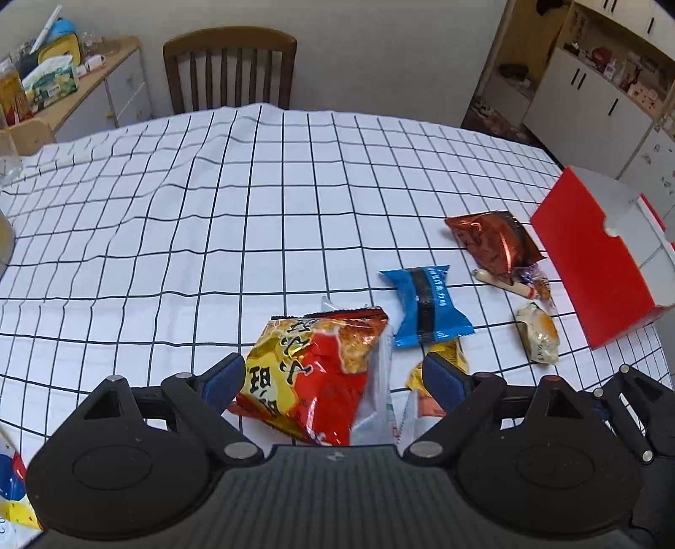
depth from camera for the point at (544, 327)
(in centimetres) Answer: 25.0
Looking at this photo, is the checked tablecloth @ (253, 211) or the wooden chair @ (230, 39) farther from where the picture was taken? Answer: wooden chair
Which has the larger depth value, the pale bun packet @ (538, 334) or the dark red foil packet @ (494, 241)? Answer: dark red foil packet
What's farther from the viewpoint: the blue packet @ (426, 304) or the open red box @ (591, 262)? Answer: open red box
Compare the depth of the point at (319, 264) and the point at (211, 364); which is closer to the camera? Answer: point at (211, 364)
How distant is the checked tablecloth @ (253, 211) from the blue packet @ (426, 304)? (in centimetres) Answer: 19.8
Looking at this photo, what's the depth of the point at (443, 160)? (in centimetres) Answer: 42.6
